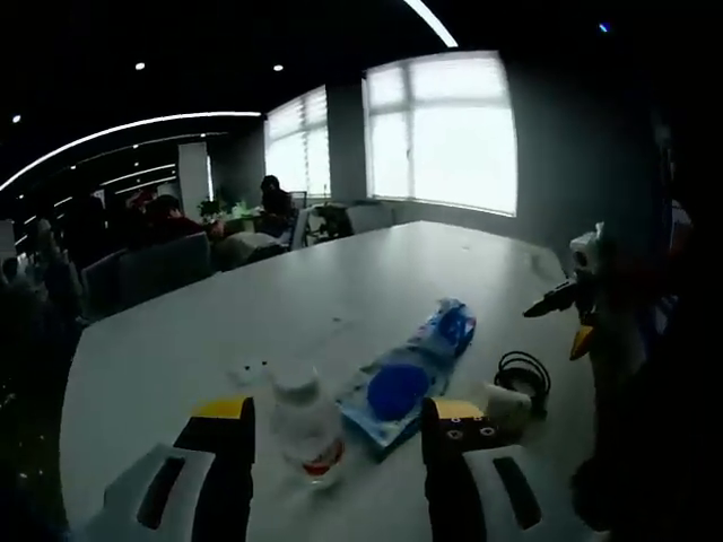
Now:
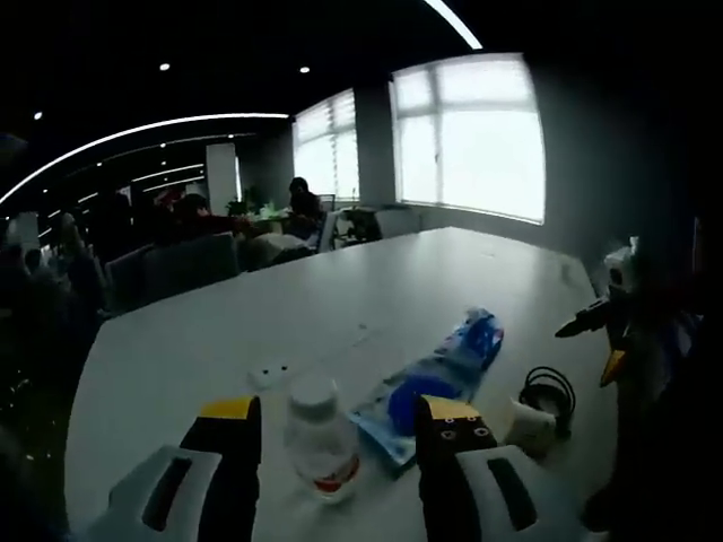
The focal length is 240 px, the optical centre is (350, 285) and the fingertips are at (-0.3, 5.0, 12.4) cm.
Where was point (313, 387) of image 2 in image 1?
[295, 372]
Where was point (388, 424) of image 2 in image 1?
[368, 409]
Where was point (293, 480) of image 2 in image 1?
[282, 466]
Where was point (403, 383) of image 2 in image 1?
[379, 371]
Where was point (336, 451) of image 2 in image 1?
[321, 435]
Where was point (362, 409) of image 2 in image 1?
[342, 397]
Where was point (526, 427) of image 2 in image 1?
[500, 407]
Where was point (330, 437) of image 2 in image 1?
[316, 423]
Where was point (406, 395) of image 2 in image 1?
[381, 382]
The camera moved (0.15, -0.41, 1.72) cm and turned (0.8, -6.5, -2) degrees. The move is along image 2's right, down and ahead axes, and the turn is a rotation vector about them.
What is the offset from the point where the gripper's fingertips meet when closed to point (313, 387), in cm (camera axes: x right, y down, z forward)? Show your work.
In image 1: (295, 372)
Lens distortion: too large to triangulate
Depth by eye ≈ 14.6 cm
Right of the camera ≈ -2.5 cm
Down from the camera ≈ 6.7 cm
Offset = (right, down, depth) - fingertips = (-2.5, 6.7, 14.6) - (-0.3, 5.0, 12.4) = (-2.2, 1.7, 2.2) cm
Between the fingers? no
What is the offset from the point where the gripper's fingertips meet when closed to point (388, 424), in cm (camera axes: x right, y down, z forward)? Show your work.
In image 1: (368, 409)
Lens distortion: too large to triangulate
Depth by eye ≈ 28.0 cm
Right of the camera ≈ 5.0 cm
Down from the camera ≈ 18.6 cm
Offset = (right, down, depth) - fingertips = (5.0, 18.6, 28.0) - (-0.3, 5.0, 12.4) = (5.3, 13.6, 15.6) cm
Between the fingers? no
